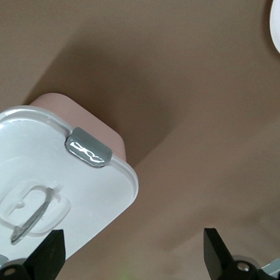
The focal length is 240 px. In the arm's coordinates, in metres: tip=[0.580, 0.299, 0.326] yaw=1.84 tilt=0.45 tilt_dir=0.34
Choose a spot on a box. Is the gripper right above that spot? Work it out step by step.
Box: pixel (32, 177)
Going straight down, the gripper lands at: (135, 84)
Error right in the picture ≈ -0.156 m
Error up in the picture ≈ -0.087 m
Picture right, in the arm's axes = (cos(yaw), sin(yaw)) = (cos(1.84), sin(1.84)) = (-0.266, 0.964)
Picture up, in the arm's axes = (-sin(yaw), cos(yaw)) = (-0.964, -0.266)
Move = error right × picture right + error up × picture up = -0.156 × (-0.266, 0.964) + (-0.087) × (-0.964, -0.266) = (0.125, -0.127) m
Target = tip + move = (0.580, 0.299) + (0.125, -0.127) = (0.705, 0.172) m
Length of the move = √(0.125² + (-0.127)²) = 0.178 m
Lined up (within 0.02 m)? 0.178 ≥ 0.02, so no
